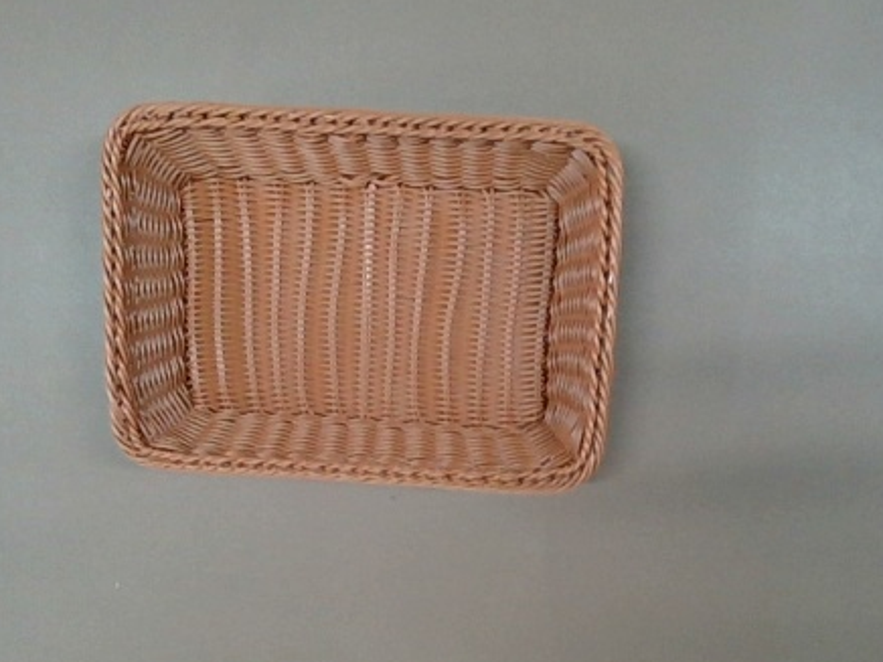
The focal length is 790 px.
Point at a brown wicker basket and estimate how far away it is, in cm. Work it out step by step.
Position in the image: (357, 296)
Edge pixels: (106, 284), (613, 309)
Size in the image = √((613 - 106)² + (309 - 284)²) = 508 px
Real size ≈ 34.7 cm
Depth = focal length · real size / size in the image = 790 · 34.7 / 508 = 54.0 cm
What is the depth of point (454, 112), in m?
0.566
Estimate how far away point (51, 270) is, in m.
0.596
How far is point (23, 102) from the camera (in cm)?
57.6
